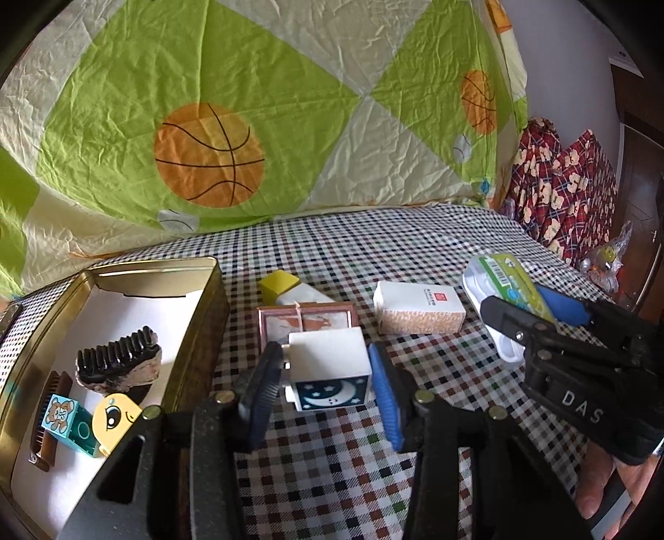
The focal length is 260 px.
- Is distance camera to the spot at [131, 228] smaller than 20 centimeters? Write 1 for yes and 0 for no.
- 0
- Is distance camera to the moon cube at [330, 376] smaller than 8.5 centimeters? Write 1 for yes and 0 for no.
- 0
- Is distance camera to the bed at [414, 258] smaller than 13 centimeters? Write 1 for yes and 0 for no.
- 0
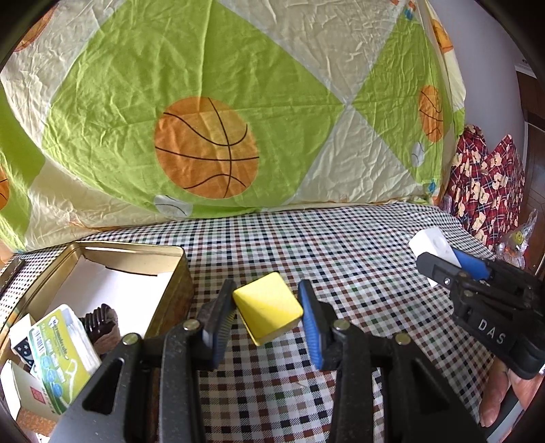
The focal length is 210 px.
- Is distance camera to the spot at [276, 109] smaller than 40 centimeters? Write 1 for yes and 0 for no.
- 1
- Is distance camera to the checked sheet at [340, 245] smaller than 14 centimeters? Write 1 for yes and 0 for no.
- 0
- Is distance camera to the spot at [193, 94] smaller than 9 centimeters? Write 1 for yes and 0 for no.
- 0
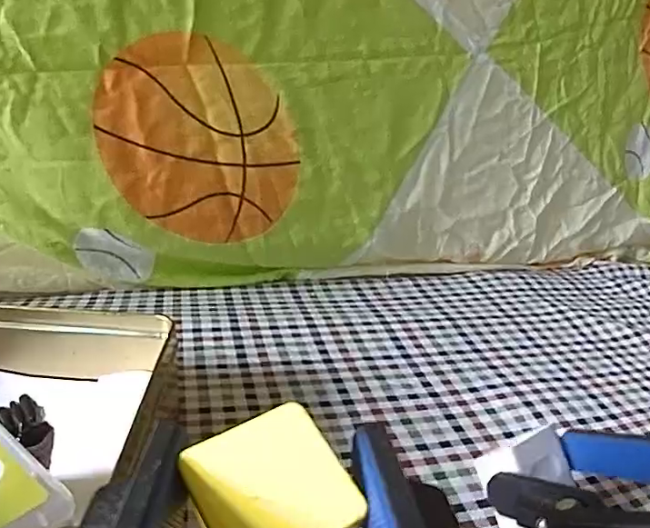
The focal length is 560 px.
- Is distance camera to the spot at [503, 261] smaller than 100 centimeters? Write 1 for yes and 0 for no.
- 1
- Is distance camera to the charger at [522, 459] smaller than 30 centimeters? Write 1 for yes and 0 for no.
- 1
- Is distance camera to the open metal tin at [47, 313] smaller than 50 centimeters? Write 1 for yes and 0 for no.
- 1
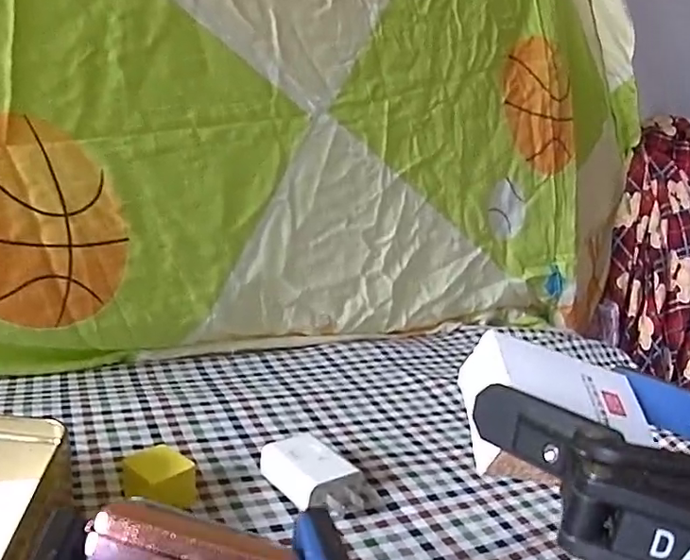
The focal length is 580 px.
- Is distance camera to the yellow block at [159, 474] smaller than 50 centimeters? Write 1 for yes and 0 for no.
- 1
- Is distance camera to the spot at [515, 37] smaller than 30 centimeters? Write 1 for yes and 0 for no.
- 0
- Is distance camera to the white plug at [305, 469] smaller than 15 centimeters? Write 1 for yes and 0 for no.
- 0
